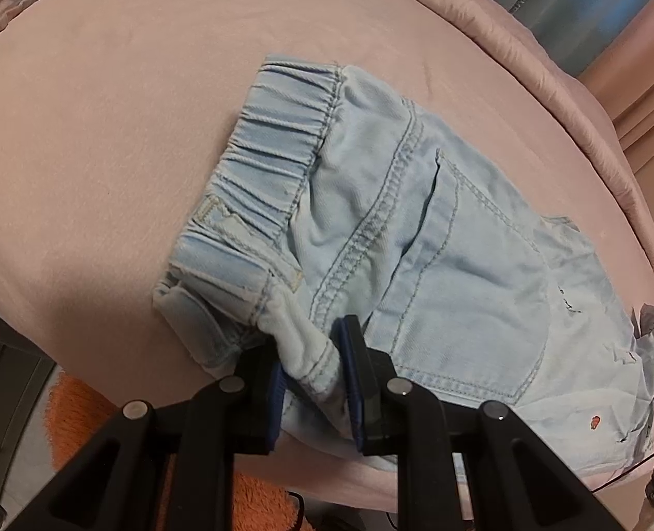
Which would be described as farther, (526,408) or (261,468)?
(526,408)

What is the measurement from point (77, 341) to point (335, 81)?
0.470ft

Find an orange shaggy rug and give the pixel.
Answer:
(289,516)

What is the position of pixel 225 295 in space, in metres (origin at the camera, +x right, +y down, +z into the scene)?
(-0.030, 0.009, 0.093)

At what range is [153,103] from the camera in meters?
0.127

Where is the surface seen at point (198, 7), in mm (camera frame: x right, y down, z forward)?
(-99, -201, 174)

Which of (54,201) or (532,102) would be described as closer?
(54,201)

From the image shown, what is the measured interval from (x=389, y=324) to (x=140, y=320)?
98 millimetres

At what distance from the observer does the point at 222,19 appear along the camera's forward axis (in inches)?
6.95

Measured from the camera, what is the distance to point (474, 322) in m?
0.157

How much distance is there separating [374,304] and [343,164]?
0.057 m

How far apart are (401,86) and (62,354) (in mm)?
282

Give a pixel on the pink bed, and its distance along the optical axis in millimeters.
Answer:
(81, 124), 107 millimeters

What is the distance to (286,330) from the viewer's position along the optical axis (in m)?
0.094

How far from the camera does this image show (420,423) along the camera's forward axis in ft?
0.210

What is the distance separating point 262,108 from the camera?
0.110 metres

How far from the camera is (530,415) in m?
0.167

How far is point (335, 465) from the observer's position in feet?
0.374

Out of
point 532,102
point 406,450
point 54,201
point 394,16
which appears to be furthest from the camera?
point 532,102
